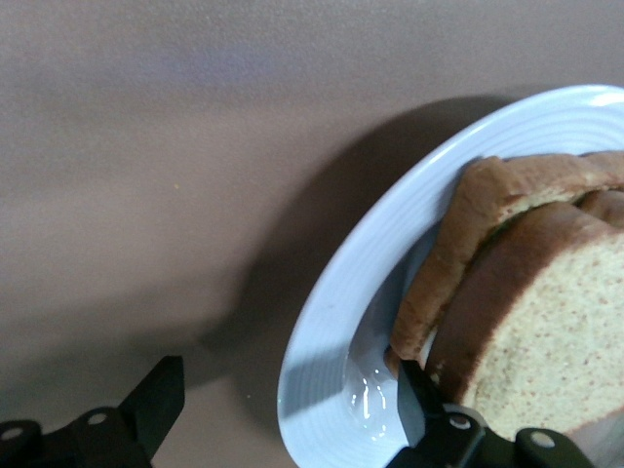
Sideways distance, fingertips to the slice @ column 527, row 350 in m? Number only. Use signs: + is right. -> 0.079
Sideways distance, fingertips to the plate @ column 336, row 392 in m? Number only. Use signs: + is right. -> 0.020
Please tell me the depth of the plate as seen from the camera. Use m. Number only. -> 0.161
